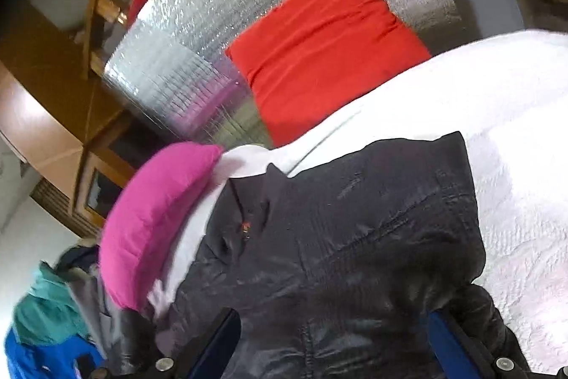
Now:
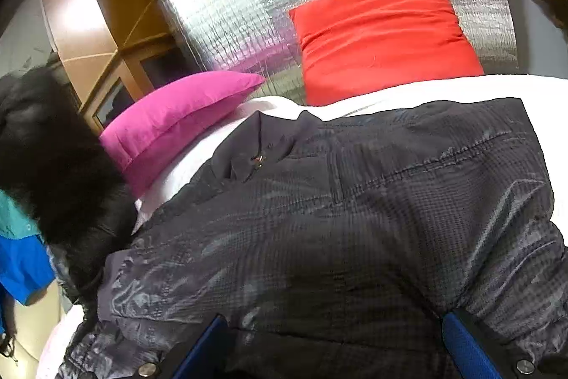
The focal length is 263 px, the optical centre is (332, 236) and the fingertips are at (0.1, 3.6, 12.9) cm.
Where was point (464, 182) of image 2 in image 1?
[405, 250]
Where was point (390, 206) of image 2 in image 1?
[352, 280]
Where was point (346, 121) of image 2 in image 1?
[306, 176]
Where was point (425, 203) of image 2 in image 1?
[378, 272]
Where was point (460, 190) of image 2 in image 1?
[403, 258]
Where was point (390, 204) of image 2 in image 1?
[352, 277]
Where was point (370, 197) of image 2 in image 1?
[336, 271]
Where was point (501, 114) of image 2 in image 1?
[434, 164]
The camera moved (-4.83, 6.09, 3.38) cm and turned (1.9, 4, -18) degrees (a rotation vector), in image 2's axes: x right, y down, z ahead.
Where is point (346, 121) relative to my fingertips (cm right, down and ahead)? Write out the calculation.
Same point in image 1: (306, 176)
Lens distortion: too large to triangulate
Estimated depth ≈ 28.0 cm
Right of the camera ≈ 1.6 cm
Down from the camera ≈ -13.1 cm
From the fingertips = (right, down, depth) - fingertips = (1.6, -13.1, 28.0) - (0.1, 3.6, 12.9) = (1.5, -16.7, 15.1) cm
Between the fingers? no
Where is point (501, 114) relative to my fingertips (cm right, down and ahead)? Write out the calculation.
Same point in image 1: (434, 164)
Lens distortion: too large to triangulate
Estimated depth ≈ 14.3 cm
Right of the camera ≈ 12.0 cm
Down from the camera ≈ -8.6 cm
From the fingertips = (right, down, depth) - fingertips = (12.0, -8.6, 14.3) - (0.1, 3.6, 12.9) = (11.9, -12.2, 1.4) cm
Between the fingers? no
